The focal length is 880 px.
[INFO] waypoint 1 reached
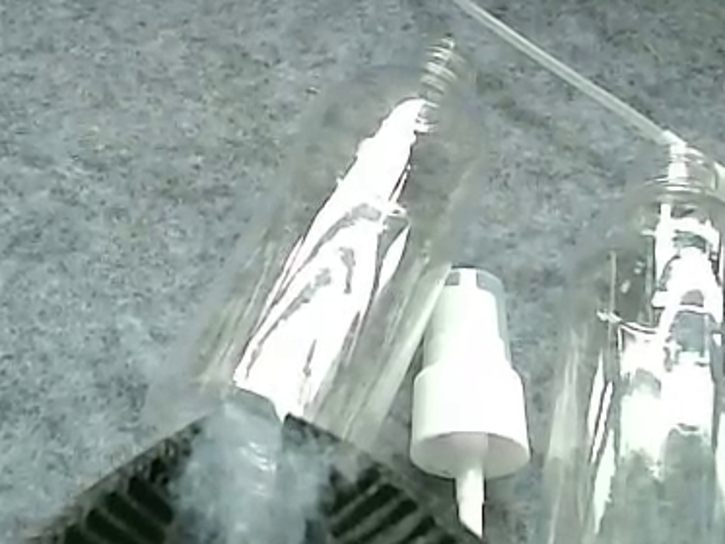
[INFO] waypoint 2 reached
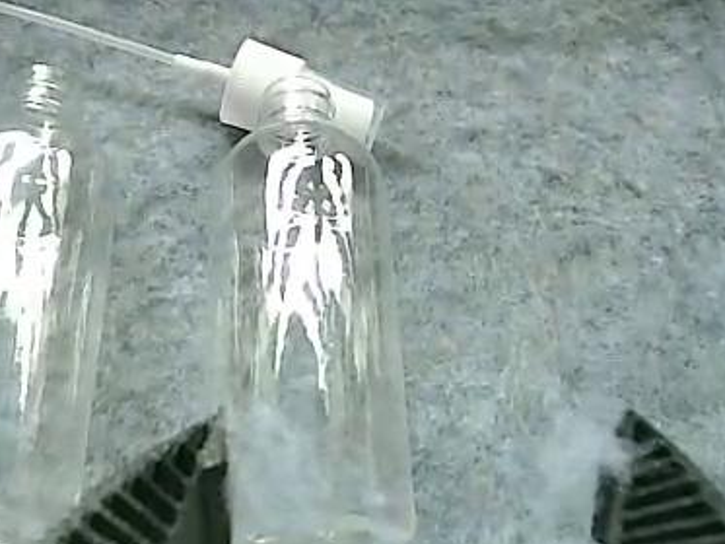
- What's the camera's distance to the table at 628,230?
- 238 millimetres
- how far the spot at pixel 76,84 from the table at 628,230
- 154 millimetres
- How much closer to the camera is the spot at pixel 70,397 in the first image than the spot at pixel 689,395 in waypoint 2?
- 33 millimetres
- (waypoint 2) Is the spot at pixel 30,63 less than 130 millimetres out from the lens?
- no
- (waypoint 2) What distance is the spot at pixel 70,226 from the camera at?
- 182 millimetres
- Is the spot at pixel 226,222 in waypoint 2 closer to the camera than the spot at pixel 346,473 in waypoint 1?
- no
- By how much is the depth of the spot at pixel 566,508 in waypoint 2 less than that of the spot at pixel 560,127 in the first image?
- 42 millimetres
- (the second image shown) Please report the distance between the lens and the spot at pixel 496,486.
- 195 millimetres
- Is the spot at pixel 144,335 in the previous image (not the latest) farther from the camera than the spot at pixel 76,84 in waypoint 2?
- no
